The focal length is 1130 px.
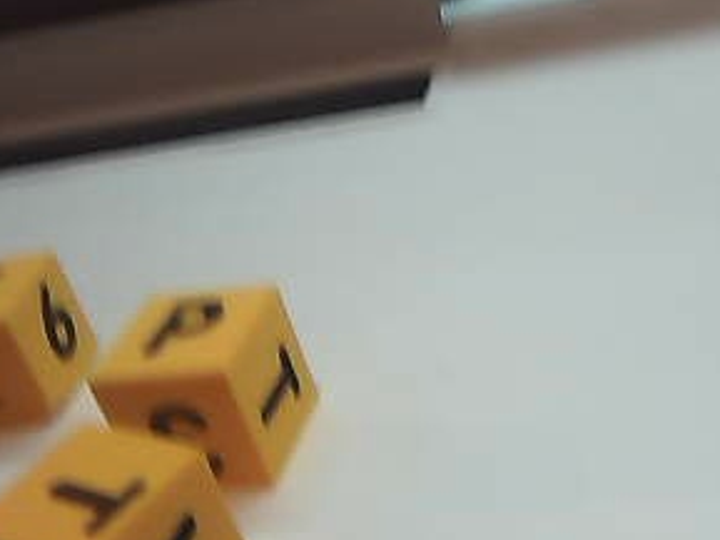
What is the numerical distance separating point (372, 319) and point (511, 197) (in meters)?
0.103

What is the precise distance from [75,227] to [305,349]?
22.9 cm

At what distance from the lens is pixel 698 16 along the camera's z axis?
0.660 m

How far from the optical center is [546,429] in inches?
14.75

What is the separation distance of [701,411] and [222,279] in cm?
25.5

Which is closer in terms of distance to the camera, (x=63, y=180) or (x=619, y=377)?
(x=619, y=377)

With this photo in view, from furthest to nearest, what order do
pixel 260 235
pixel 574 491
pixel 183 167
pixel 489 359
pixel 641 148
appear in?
pixel 183 167, pixel 260 235, pixel 641 148, pixel 489 359, pixel 574 491

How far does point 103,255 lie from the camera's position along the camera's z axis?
0.601 m

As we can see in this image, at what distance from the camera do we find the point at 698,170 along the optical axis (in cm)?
49.8

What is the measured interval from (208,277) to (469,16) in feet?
1.067

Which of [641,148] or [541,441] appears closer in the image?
[541,441]

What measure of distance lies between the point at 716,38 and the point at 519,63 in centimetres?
11.7

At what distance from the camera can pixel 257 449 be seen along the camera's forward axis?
38.4 centimetres

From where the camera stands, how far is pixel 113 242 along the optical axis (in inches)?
24.18

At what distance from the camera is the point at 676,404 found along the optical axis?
1.199 feet

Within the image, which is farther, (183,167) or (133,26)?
(133,26)

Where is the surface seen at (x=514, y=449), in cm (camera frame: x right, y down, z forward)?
(5.1, 6.0, 37.1)

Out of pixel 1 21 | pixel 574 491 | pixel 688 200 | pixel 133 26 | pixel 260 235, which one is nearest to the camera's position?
pixel 574 491

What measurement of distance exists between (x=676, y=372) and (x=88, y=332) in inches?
10.21

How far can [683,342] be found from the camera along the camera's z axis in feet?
1.287

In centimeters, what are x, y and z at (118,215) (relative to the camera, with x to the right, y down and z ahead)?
(-13.0, -2.9, 64.3)

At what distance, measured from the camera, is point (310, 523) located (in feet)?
1.215

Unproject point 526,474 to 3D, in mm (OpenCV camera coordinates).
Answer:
(53, 66, 358)
